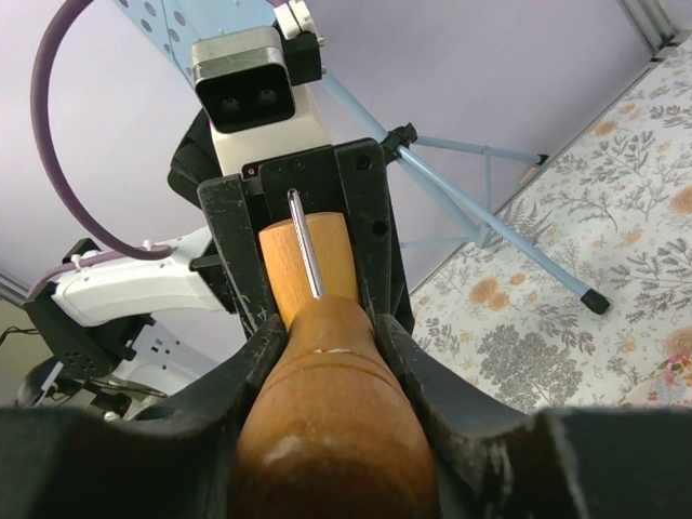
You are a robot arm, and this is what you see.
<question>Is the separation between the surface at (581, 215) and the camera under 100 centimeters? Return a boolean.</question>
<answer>True</answer>
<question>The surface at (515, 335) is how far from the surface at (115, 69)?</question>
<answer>About 65.8 centimeters.</answer>
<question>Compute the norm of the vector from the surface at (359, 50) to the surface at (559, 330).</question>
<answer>I'd say 48.7 centimeters.</answer>
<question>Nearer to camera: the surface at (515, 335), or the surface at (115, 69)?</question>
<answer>The surface at (515, 335) is closer.</answer>
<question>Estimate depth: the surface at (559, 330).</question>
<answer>53.1 centimeters from the camera.</answer>
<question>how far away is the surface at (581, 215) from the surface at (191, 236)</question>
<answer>Around 49.3 centimeters.</answer>
